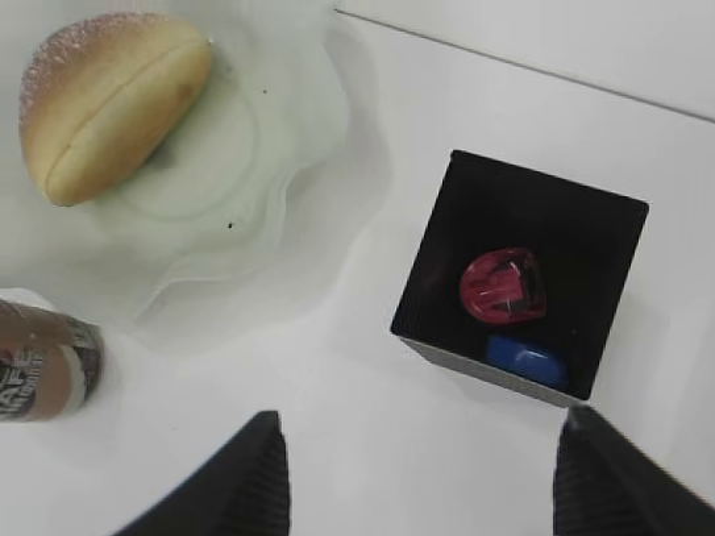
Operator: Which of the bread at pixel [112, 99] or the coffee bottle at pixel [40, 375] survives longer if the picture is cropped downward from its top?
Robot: the coffee bottle
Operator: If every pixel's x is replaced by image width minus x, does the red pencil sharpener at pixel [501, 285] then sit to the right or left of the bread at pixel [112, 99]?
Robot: left
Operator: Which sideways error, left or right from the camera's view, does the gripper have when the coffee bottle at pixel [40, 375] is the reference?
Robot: right
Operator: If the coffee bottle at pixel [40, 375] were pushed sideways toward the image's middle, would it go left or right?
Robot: right
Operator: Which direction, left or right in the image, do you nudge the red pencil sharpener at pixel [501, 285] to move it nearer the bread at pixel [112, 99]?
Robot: left
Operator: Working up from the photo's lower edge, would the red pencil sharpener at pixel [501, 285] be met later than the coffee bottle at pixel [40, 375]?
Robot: yes
